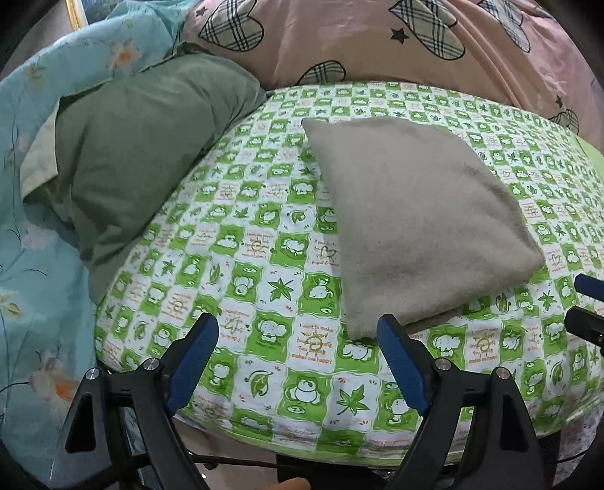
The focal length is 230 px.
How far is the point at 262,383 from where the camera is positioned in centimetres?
17.2

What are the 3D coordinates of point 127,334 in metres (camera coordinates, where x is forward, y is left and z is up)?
(0.214, 0.207, -0.100)

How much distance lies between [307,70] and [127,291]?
60.4cm

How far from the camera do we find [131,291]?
0.833 ft

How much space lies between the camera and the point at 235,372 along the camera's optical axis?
0.181m

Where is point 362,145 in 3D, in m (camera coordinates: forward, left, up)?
(0.249, -0.076, 0.127)

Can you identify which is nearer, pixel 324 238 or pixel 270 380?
pixel 270 380

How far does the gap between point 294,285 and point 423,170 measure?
0.186 metres

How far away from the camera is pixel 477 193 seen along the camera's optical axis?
0.193m

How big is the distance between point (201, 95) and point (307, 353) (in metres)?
0.495

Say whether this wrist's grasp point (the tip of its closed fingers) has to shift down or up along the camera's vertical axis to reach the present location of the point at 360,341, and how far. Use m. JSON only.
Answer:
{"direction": "down", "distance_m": 0.040}

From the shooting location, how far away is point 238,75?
448 mm

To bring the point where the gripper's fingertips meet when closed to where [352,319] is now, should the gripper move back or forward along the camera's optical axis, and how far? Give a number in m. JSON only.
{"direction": "forward", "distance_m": 0.047}

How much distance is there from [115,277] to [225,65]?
21.89 inches

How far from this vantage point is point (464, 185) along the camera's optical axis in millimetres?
201

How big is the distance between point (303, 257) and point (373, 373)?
0.441 ft

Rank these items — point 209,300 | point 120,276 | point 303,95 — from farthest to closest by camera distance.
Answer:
point 303,95 > point 120,276 > point 209,300

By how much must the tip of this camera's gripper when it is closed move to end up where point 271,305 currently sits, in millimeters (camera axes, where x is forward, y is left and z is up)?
(86, 25, -16)

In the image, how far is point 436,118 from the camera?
0.355 metres

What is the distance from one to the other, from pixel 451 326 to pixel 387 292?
7.3 cm

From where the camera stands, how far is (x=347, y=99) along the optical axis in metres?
0.424

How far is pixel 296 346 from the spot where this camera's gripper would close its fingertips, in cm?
7.3

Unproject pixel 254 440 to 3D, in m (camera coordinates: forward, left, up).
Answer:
(0.163, 0.041, -0.176)

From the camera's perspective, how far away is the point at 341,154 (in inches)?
9.51

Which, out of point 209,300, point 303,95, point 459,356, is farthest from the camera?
point 303,95

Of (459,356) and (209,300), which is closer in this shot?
(459,356)

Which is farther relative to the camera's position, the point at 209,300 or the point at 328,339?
the point at 209,300
